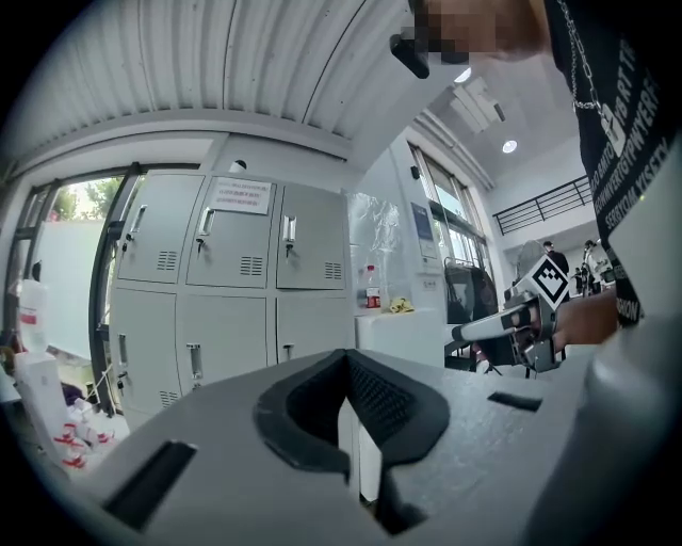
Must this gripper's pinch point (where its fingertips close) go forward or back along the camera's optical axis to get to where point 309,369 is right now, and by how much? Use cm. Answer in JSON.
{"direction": "back", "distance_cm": 3.2}

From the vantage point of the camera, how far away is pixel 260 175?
103.6 cm

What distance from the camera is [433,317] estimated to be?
0.756 m

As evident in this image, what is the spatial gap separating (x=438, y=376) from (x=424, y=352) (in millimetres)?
796

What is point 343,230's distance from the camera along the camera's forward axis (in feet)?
2.240

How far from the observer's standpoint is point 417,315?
0.700 meters

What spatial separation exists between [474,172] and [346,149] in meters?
5.120

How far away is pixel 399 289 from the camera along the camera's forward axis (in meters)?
0.856

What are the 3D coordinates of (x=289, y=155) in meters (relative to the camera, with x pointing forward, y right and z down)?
(1.187, -0.464, -1.015)

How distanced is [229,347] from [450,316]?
2.010m

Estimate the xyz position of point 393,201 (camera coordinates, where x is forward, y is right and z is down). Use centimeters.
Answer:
(161.8, 55.2, -76.4)

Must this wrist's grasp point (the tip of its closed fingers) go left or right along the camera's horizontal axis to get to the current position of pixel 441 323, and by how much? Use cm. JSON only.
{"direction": "right", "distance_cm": 53.6}

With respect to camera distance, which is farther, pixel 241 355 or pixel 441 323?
pixel 441 323

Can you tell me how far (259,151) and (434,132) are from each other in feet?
13.489

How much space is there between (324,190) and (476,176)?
19.828ft

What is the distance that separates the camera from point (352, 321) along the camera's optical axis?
0.608 metres

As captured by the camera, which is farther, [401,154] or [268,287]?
[401,154]

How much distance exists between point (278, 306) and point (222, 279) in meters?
0.203

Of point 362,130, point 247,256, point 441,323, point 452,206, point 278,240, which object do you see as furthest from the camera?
point 452,206

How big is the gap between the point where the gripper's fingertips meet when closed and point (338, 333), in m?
0.495

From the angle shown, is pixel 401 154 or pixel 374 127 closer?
pixel 374 127

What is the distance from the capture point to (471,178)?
3.940 m

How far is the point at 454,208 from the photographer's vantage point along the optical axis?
10.073 feet

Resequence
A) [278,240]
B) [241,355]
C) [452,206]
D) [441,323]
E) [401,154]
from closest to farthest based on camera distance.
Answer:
1. [241,355]
2. [278,240]
3. [441,323]
4. [401,154]
5. [452,206]

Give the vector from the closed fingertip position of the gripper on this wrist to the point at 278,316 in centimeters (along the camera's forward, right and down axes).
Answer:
(38.5, -21.6, 9.2)

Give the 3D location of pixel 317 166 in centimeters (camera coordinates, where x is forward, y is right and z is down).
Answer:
(128.2, -22.9, -93.6)

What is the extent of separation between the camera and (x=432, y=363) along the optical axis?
0.697m
